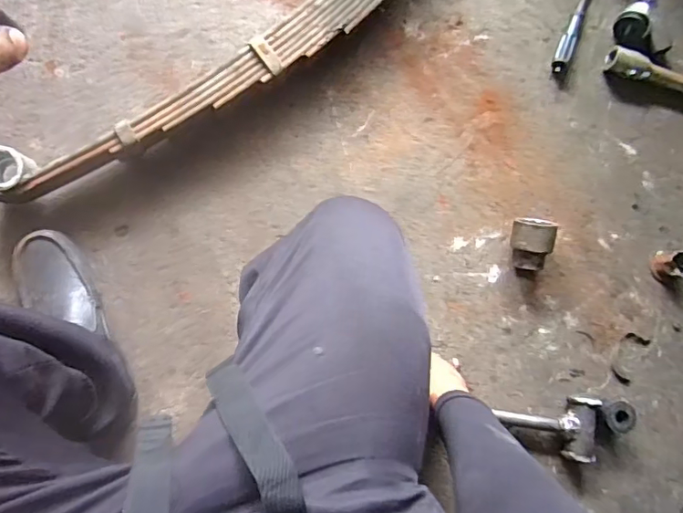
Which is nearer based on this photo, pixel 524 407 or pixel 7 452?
pixel 7 452

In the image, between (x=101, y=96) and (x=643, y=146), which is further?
(x=643, y=146)

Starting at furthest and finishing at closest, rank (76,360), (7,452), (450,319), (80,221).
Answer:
(450,319)
(80,221)
(76,360)
(7,452)

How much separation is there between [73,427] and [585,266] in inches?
31.25

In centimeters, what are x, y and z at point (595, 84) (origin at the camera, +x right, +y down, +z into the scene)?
(42.0, -28.7, 88.9)

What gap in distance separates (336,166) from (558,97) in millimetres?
404

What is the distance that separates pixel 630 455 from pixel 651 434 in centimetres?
5.6

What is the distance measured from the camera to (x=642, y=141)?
0.90 metres

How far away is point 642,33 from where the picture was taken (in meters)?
0.89

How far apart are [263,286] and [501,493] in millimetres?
289

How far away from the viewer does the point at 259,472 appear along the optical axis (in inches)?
15.73

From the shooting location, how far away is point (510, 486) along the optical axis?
0.43 m

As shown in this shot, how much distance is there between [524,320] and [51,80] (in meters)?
0.83

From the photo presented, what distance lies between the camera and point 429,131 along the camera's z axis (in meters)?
0.83

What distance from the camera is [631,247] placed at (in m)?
0.91

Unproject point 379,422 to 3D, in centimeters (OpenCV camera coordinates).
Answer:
(3.3, 14.9, 47.4)

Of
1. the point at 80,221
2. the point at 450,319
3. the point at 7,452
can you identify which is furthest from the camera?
the point at 450,319

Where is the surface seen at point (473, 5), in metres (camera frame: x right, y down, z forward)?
(0.218, -0.417, 0.870)

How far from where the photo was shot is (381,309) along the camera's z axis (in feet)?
1.69

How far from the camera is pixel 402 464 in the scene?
0.48 metres

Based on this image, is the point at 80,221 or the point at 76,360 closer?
the point at 76,360

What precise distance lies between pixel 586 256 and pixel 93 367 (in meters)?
0.77

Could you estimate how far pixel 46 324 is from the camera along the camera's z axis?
55.6 centimetres
